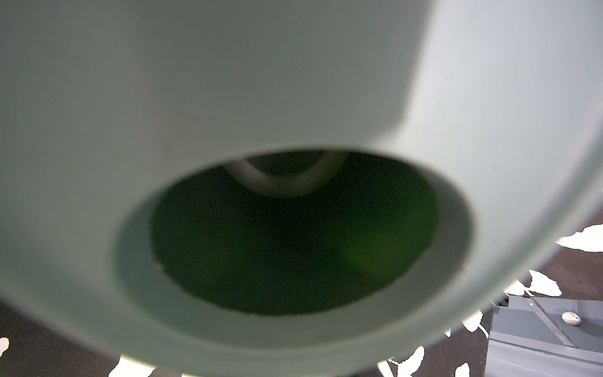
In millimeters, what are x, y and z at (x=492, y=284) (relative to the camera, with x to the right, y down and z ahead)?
(58, 25, 63)

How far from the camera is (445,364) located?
19.73 inches

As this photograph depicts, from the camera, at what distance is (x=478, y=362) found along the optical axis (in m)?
0.54

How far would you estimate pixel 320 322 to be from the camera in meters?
0.07

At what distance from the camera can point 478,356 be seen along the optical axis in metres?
0.54

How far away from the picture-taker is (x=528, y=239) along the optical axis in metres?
0.06

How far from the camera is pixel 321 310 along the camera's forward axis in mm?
70

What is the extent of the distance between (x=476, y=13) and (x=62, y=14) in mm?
73

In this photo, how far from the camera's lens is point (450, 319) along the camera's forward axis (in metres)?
0.07

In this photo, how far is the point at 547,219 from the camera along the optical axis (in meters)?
0.05

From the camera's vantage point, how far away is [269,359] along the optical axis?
0.06m

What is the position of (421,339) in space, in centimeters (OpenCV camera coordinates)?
(4.0, 4.4, 6.8)

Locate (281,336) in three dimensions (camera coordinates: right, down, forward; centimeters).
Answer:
(-0.5, 4.0, 6.4)

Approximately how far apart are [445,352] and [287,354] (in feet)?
2.15
